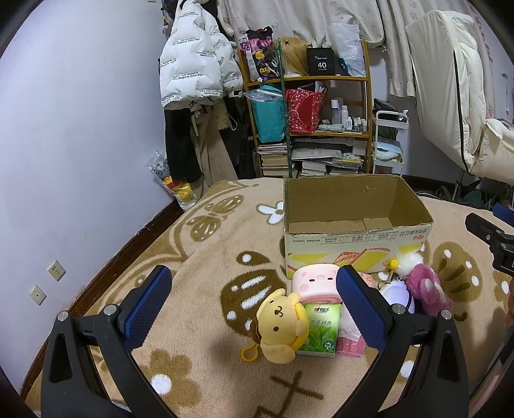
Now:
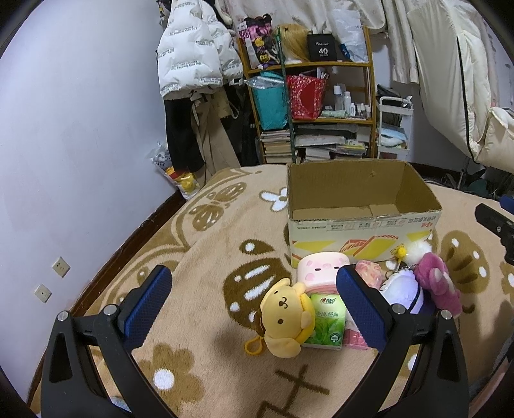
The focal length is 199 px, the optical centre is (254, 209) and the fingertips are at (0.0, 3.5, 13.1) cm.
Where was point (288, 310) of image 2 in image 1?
[283, 318]
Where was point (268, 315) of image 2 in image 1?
[264, 323]
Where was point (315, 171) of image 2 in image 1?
[311, 186]
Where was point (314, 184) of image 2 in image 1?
[310, 199]
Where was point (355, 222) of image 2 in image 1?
[348, 235]
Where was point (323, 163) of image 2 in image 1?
[319, 178]
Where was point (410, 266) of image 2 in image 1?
[401, 277]
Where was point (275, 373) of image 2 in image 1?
[270, 379]
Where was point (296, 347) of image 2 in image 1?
[291, 353]
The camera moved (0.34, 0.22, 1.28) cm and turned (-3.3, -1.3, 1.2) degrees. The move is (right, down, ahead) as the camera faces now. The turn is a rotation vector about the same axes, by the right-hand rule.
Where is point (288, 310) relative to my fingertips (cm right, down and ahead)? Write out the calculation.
Same point in image 1: (283, 318)
Lens distortion: too large to triangulate
Depth ~ 20.6 cm
Right of the camera ~ 4.0 cm
Down from the camera ~ 11.6 cm
From the fingertips = (right, down, depth) - fingertips = (4.0, 11.6, 20.6) - (0.0, 3.5, 13.1) = (4.0, 8.1, 7.5) cm
Between the fingers? no
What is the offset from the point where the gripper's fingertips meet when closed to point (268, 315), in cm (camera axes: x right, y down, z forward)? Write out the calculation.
Same point in image 1: (264, 323)
Lens distortion: too large to triangulate
Depth ~ 21.3 cm
Right of the camera ~ 1.7 cm
Down from the camera ~ 12.7 cm
From the fingertips = (right, down, depth) - fingertips = (1.7, 12.7, 21.3) - (0.0, 3.5, 13.1) = (1.7, 9.2, 8.2) cm
Between the fingers? no
